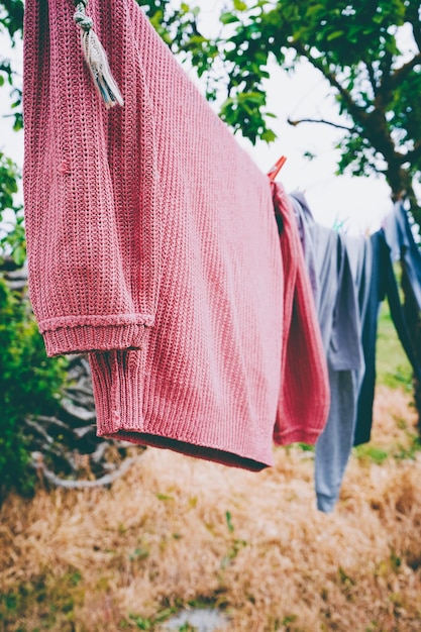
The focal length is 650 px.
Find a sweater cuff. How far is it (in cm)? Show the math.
Location: (93, 338)
Endpoints: (44, 342), (144, 333)
Apparent size = sqrt((144 - 44)^2 + (342 - 333)^2) = 100 px
Real size: about 11.3 cm
Depth = focal length * real size / apparent size = 650 * 11.3 / 100 = 73.5 cm
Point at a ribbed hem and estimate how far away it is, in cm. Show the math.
Location: (170, 415)
Endpoints: (93, 379), (273, 463)
Apparent size = sqrt((273 - 93)^2 + (463 - 379)^2) = 199 px
Real size: about 25.6 cm
Depth = focal length * real size / apparent size = 650 * 25.6 / 199 = 83.6 cm
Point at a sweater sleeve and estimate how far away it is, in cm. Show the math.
Location: (299, 342)
Endpoints: (281, 185), (305, 441)
Apparent size = sqrt((305 - 281)^2 + (441 - 185)^2) = 257 px
Real size: about 45.7 cm
Depth = focal length * real size / apparent size = 650 * 45.7 / 257 = 115.6 cm
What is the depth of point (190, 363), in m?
0.840
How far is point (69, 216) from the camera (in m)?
0.723
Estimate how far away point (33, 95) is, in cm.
74.8
